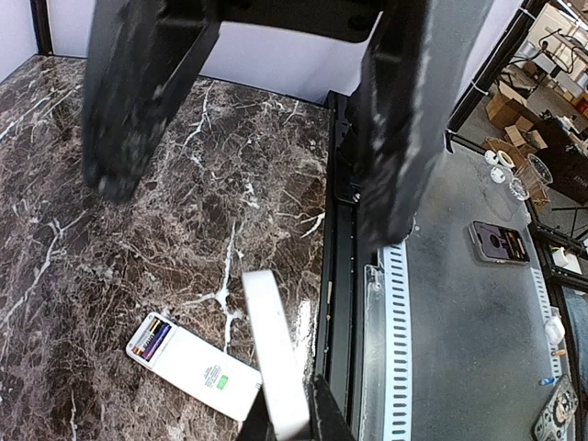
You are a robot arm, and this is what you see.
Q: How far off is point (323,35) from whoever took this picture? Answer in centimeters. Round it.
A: 10 cm
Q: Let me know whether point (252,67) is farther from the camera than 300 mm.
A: yes
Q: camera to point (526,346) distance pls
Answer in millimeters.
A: 394 mm
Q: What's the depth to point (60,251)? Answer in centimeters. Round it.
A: 31 cm
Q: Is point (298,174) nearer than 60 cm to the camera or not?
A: yes
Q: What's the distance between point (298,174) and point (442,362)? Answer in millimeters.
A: 338 mm
